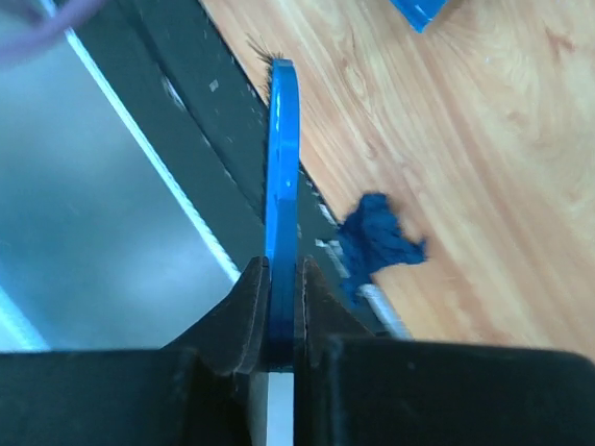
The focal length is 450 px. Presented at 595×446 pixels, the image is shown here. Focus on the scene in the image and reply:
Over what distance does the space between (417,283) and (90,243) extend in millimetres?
350

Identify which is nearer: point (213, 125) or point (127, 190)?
point (213, 125)

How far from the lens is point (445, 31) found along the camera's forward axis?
0.314 metres

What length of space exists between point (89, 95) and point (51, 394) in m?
0.446

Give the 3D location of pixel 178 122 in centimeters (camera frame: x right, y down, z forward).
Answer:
(-10.8, -9.1, 39.9)

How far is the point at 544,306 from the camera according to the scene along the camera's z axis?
0.378m

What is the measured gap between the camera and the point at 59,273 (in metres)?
0.518

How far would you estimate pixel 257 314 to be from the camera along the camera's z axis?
92 mm

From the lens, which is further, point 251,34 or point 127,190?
point 127,190

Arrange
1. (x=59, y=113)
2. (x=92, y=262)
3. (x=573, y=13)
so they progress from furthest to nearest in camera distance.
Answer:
(x=92, y=262) → (x=59, y=113) → (x=573, y=13)

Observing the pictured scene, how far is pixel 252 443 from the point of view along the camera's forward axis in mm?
67

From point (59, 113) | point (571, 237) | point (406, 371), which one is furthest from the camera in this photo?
point (59, 113)

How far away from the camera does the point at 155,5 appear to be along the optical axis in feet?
1.192

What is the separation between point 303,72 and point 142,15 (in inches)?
5.87

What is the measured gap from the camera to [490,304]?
15.40 inches

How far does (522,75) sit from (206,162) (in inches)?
10.31

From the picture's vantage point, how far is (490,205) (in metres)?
0.356

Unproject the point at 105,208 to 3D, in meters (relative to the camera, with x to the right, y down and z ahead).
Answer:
(-0.204, -0.015, 0.466)

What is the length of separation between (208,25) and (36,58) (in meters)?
0.188

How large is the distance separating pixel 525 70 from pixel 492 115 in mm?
36

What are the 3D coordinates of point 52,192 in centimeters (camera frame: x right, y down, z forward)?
(-26.9, -3.4, 47.7)

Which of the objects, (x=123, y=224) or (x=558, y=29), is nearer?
(x=558, y=29)

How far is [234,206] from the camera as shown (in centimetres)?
41.9
